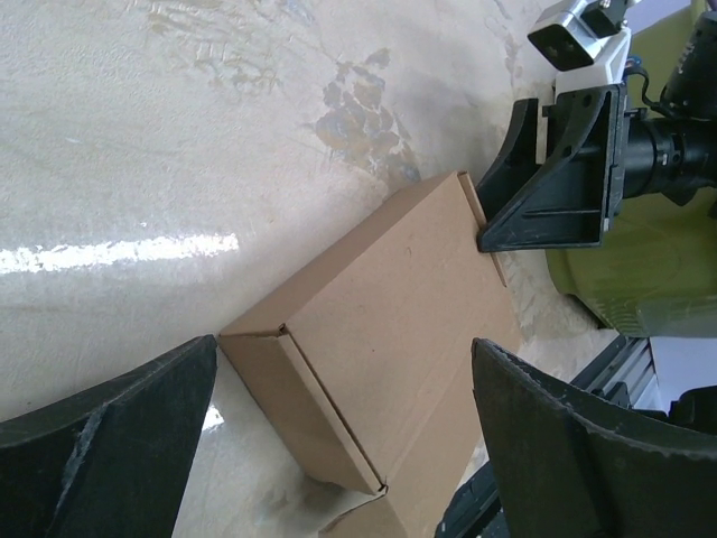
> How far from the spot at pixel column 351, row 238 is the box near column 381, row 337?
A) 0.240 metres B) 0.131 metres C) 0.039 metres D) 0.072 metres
D)
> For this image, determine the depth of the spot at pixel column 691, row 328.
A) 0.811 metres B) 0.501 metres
B)
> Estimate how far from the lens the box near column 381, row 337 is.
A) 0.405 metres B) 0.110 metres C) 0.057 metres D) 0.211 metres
D)
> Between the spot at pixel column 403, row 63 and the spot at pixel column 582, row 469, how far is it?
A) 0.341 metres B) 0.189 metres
A)
